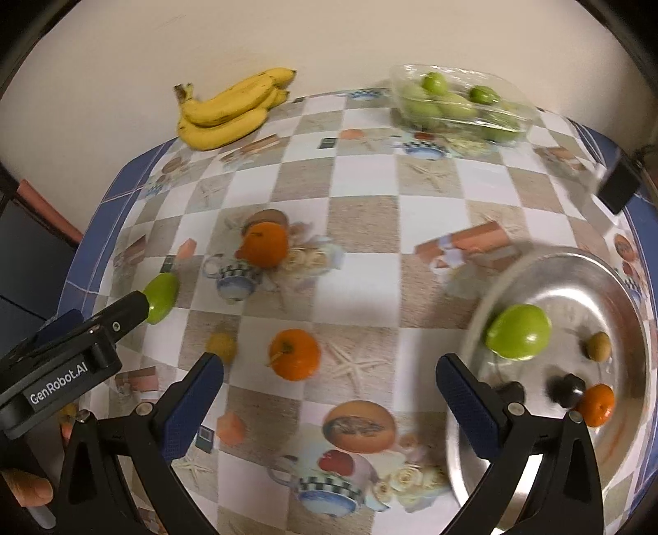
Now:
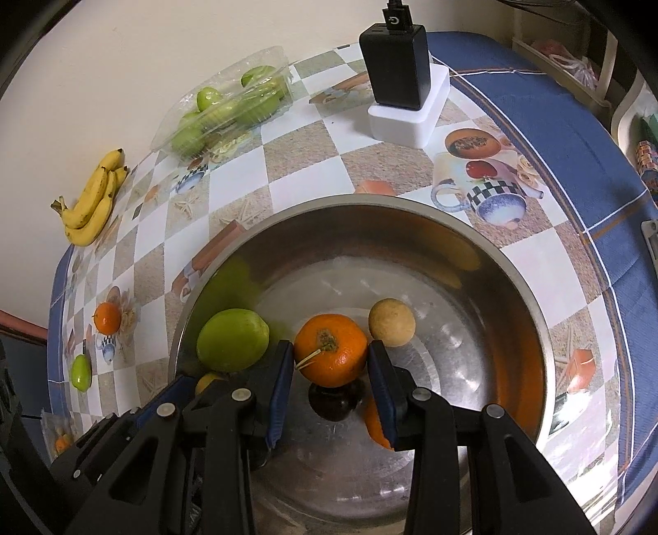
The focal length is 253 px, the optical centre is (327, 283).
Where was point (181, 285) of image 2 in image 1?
[433, 254]
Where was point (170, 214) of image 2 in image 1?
[401, 170]
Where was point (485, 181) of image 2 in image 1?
[628, 278]
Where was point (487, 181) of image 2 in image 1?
[629, 278]
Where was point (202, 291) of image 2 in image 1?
[512, 281]
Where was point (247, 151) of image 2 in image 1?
[491, 162]
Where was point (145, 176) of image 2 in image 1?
[328, 113]
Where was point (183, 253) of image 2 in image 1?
[433, 222]
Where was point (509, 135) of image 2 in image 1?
[638, 251]
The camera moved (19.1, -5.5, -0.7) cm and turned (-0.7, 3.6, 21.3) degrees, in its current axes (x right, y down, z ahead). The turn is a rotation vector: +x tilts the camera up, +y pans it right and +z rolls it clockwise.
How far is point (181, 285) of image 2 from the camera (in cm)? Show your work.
Same point in image 1: (433, 254)
Lens distortion: too large to triangulate
Depth by eye ≈ 20.2 cm
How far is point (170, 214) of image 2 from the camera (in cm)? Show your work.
Same point in image 1: (401, 170)
Lens distortion: too large to triangulate
Depth by eye ≈ 23.9 cm
